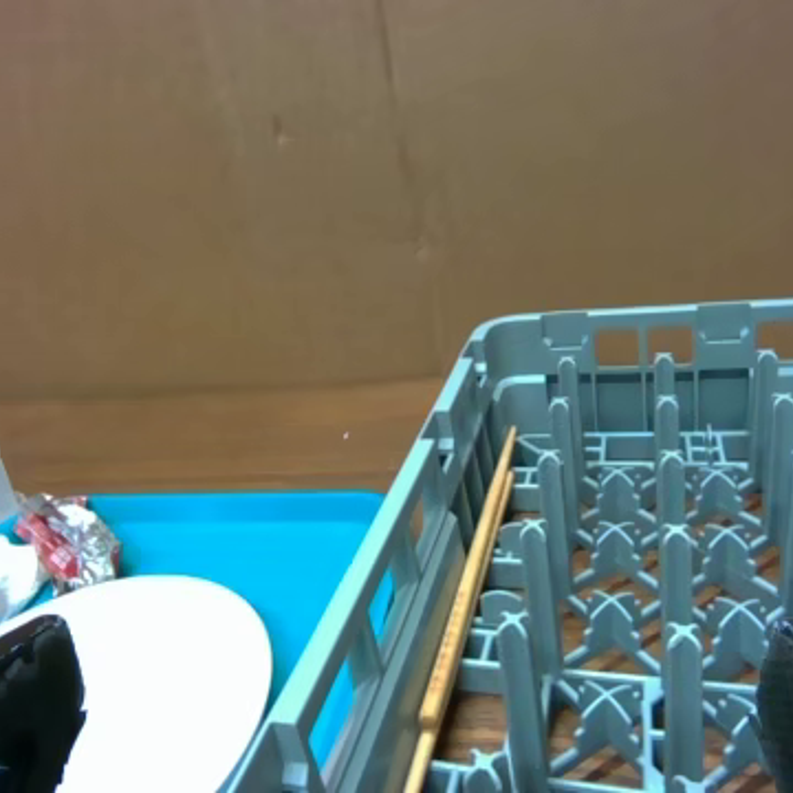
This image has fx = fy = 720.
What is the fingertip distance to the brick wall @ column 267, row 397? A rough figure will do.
Can't see any brick wall.
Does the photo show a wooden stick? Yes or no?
Yes.
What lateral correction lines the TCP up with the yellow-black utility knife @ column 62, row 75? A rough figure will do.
Yellow-black utility knife not found.
